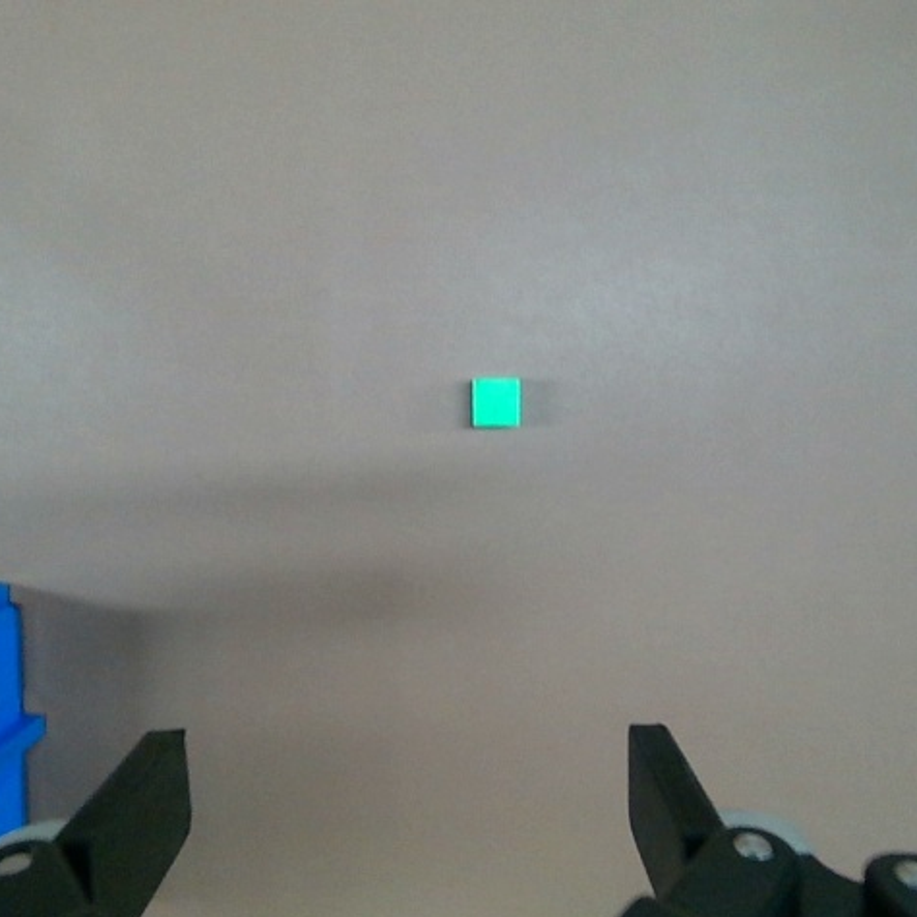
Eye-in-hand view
**Sideways and up-down adjustment to point the claw at the green cube at <496, 395>? Reply in plain English.**
1.7 inches to the right and 2.6 inches up, then it's aligned.

**What depth does the camera see the green cube at <496, 395> at? Reply in plain English.**
Estimated at 22.0 inches.

